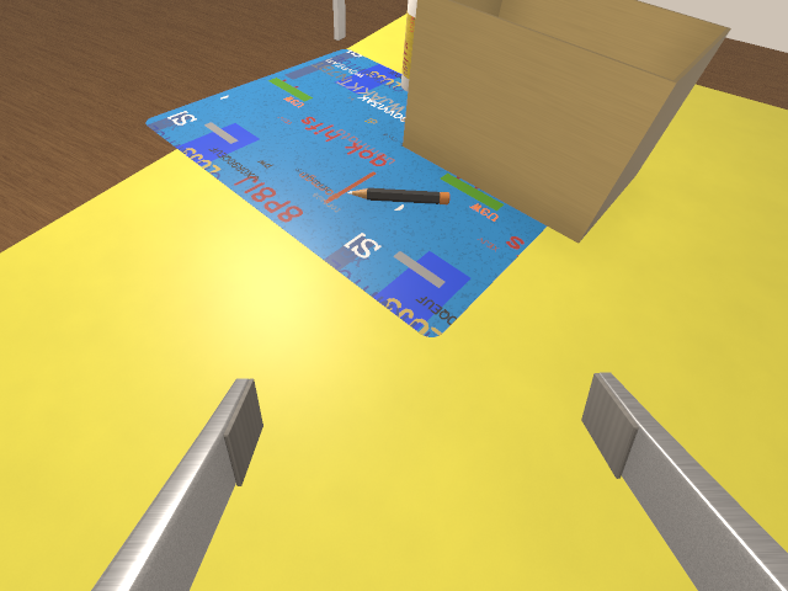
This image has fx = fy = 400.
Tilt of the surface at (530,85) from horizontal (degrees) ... 90
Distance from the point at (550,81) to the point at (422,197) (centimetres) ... 12.9
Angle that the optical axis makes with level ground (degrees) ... 52
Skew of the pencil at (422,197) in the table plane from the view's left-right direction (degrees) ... 0
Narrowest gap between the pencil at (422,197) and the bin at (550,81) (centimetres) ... 3.6
